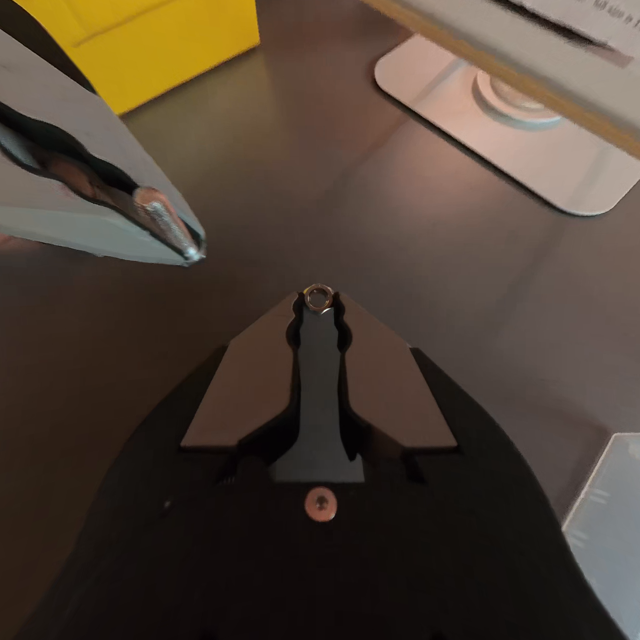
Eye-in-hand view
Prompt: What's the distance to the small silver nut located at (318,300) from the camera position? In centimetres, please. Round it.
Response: It's about 15 cm away.

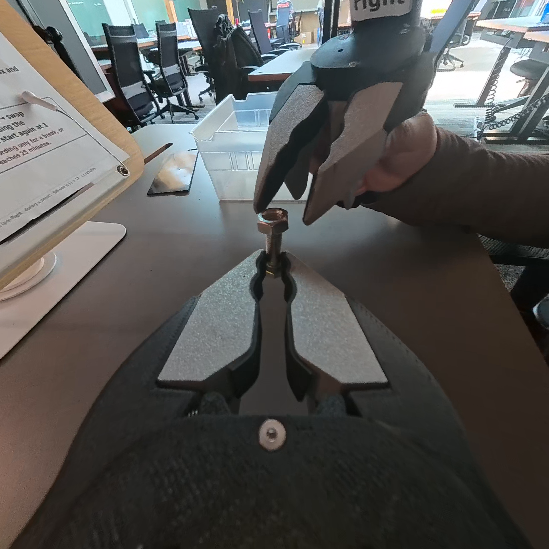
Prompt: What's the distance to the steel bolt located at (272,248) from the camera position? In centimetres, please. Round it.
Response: It's about 13 cm away.

